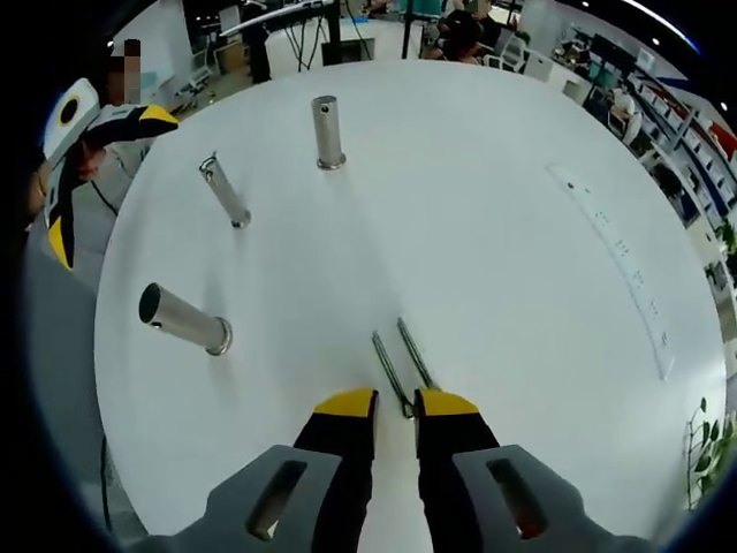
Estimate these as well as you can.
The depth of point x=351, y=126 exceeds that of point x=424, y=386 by 10.5 centimeters.
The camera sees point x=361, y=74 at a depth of 32.2 centimeters.
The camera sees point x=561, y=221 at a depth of 18.3 centimeters.
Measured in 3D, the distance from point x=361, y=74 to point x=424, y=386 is 47.8 centimeters.
